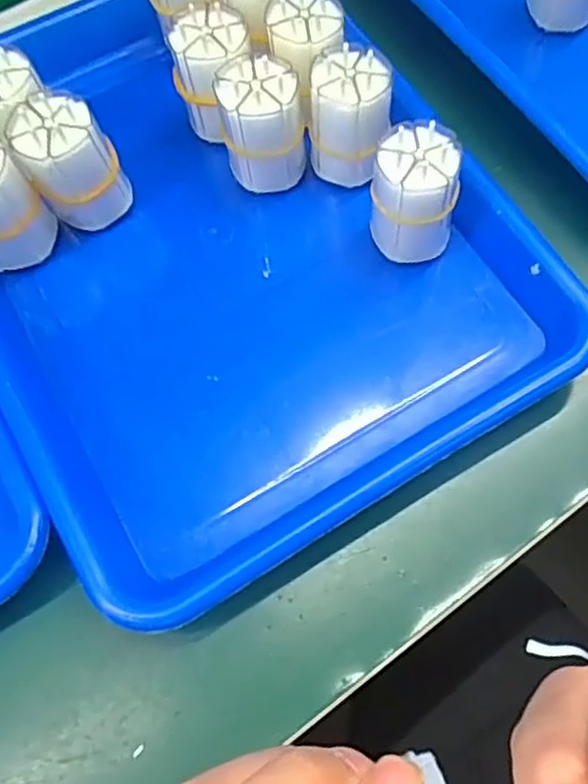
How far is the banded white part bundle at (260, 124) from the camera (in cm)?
34.4
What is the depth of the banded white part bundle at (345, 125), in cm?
34.6
